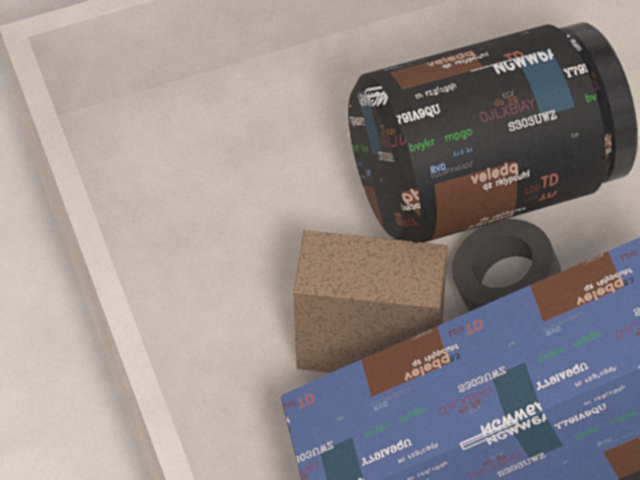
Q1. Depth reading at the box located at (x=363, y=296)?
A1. Approximately 1.070 meters.

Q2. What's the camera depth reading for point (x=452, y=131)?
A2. Close to 1.058 meters.

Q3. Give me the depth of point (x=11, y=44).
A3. 1.162 meters or so.

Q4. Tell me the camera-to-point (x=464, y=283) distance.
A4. Its depth is about 1.136 meters.

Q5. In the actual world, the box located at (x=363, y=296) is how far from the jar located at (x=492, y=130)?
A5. Best guess: 0.101 meters.

